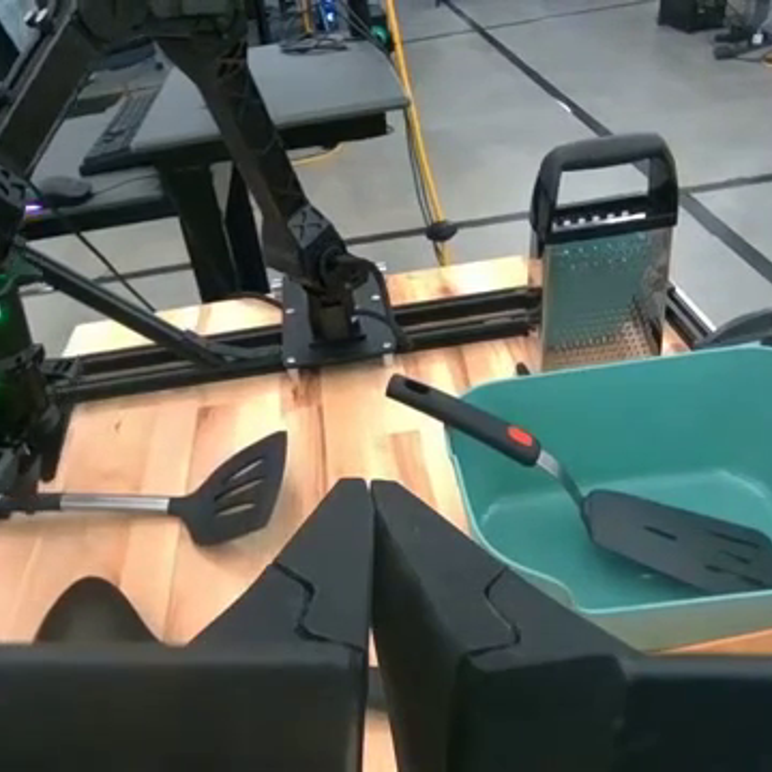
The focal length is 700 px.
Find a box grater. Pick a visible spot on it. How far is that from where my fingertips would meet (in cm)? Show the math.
Where the fingertips would meet: at (379, 509), depth ≈ 10.9 cm
Box grater: at (601, 239), depth ≈ 58.6 cm
Ahead = object depth − fingertip depth = 58.6 − 10.9 = 47.7 cm
Right of the fingertips ≈ 23.5 cm
Down from the fingertips ≈ -14.7 cm
Distance = √(ahead² + right² + down²) = √(47.7² + 23.5² + (-14.7)²) = 55.2 cm
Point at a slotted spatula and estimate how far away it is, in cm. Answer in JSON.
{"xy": [224, 511], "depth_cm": 61.0}
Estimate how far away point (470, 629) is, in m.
0.062
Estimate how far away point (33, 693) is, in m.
0.034
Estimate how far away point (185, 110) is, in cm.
123.4
